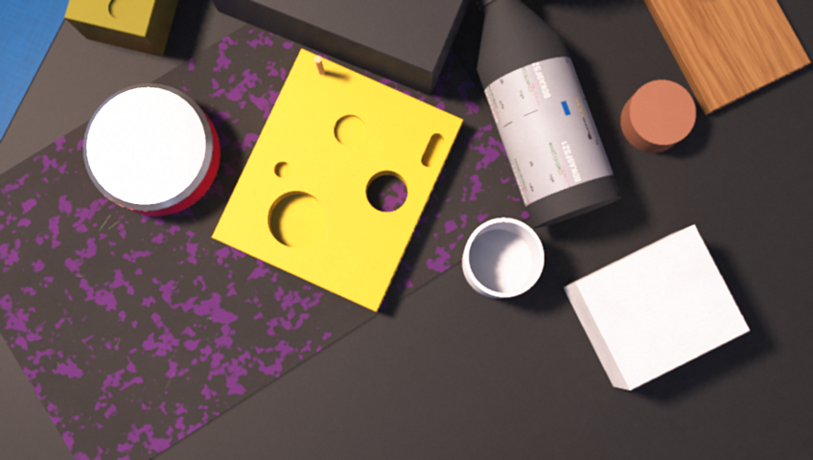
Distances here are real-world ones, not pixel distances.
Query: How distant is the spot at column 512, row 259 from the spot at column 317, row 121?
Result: ~0.16 meters
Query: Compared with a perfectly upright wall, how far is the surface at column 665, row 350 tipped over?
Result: ~90 degrees
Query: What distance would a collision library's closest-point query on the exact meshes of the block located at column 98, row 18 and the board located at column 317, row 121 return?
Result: ~0.09 meters
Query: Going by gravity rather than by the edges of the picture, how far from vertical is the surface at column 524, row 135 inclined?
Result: ~49 degrees
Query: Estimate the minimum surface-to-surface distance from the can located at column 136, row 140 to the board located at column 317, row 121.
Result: ~0.02 meters
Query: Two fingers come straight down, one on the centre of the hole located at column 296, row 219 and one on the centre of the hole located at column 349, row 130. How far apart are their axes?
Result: ~0.07 meters
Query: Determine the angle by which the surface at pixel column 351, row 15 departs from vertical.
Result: ~90 degrees
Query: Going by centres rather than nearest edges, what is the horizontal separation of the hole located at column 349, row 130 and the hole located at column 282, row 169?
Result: ~0.05 meters
